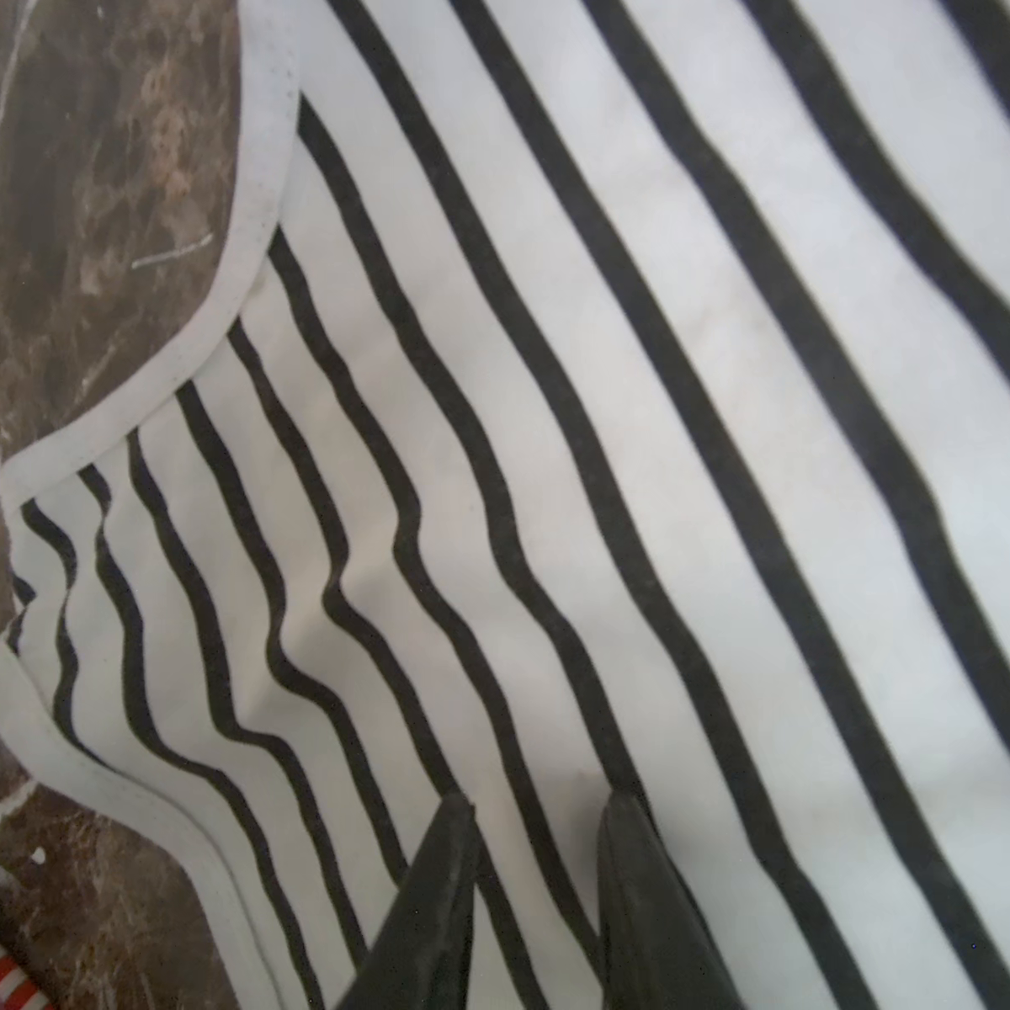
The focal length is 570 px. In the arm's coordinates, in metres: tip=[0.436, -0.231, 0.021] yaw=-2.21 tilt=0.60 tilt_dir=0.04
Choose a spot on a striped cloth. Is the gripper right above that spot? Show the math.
Striped cloth: at (730, 433)
Where the gripper would land: (550, 805)
Gap right in the image: about 0.031 m
Gap up in the image: about 0.062 m
Image right, in the arm's axes = (cos(yaw), sin(yaw)) = (cos(-2.21), sin(-2.21)) = (-0.597, -0.803)
Image up, in the arm's axes = (-sin(yaw), cos(yaw)) = (0.803, -0.597)
Move = gap right * image right + gap up * image up = 0.031 * (-0.597, -0.803) + 0.062 * (0.803, -0.597) = (0.031, -0.062) m
New position = tip + move = (0.436, -0.231) + (0.031, -0.062) = (0.467, -0.293) m
Distance to move = sqrt(0.031^2 + (-0.062)^2) = 0.069 m
Lined up (within 0.02 m)? 0.069 >= 0.02, so no
